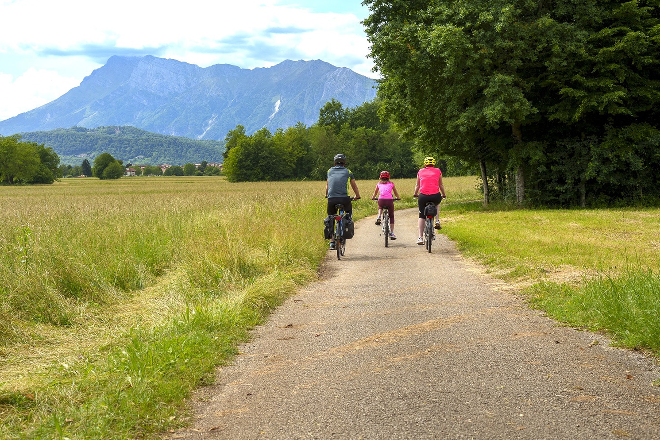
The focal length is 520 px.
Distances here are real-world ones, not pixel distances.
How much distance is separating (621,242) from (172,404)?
36.0ft

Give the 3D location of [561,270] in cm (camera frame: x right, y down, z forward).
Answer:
(374, 82, 838)

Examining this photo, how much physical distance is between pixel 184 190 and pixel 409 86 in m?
33.9

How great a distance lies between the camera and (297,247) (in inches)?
408

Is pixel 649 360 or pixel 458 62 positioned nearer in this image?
pixel 649 360

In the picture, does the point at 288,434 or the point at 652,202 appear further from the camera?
the point at 652,202

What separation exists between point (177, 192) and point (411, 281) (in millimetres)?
39257

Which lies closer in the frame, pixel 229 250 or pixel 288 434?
pixel 288 434

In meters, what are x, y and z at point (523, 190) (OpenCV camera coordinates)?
(8.80, -1.34, 23.52)

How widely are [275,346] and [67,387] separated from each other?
74.0 inches

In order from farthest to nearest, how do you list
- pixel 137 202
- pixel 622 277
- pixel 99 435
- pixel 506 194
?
pixel 506 194 > pixel 137 202 > pixel 622 277 > pixel 99 435

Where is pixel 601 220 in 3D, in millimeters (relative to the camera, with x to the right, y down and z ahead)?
(8599, 21, 16394)

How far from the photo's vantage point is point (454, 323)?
5.64 metres

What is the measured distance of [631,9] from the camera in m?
19.6

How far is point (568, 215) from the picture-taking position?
18394 mm

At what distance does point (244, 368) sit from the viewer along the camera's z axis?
4.50 meters

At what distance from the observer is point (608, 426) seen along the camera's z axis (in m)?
3.14

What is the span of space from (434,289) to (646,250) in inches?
210

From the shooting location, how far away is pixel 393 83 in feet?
76.5

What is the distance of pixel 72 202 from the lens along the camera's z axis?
17247 millimetres

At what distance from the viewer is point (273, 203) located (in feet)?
60.8

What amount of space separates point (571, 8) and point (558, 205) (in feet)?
26.8

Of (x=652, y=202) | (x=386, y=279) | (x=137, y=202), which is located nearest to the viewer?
(x=386, y=279)
